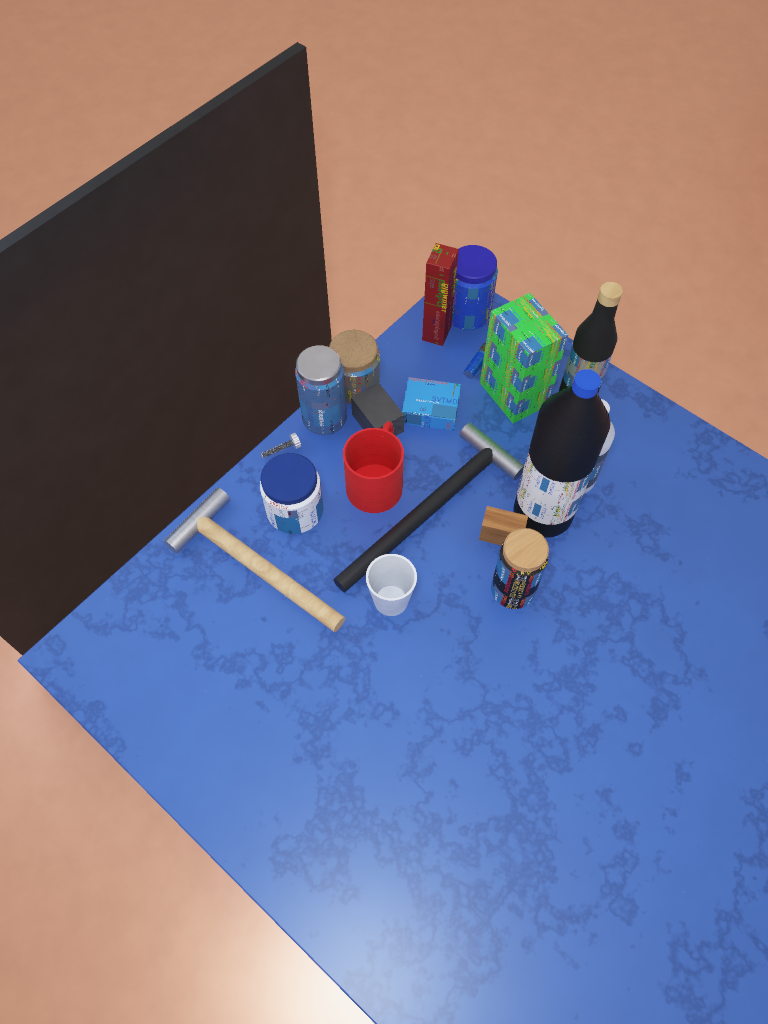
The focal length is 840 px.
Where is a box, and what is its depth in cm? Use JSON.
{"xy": [522, 356], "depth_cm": 118.4}
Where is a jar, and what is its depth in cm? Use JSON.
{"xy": [291, 493], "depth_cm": 114.0}
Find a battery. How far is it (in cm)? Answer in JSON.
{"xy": [475, 363], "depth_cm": 134.7}
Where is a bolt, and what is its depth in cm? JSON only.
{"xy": [283, 446], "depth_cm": 127.5}
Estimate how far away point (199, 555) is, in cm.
120.4
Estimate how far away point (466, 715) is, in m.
1.092
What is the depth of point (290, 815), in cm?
103.3
